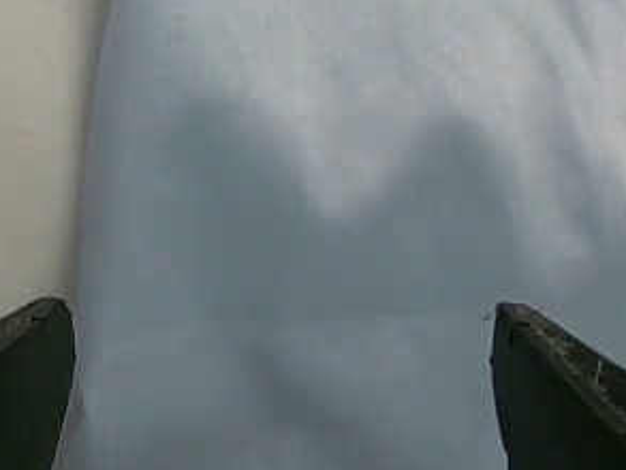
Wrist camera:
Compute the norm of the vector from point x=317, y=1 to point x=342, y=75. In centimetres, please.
1.9 centimetres
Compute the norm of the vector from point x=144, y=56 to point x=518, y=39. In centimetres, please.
11.4 centimetres
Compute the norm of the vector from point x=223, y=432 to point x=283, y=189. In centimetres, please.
6.5 centimetres
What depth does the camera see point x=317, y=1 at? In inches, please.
7.8 inches
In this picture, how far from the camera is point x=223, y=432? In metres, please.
0.215 metres
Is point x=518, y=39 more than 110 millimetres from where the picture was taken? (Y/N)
Y
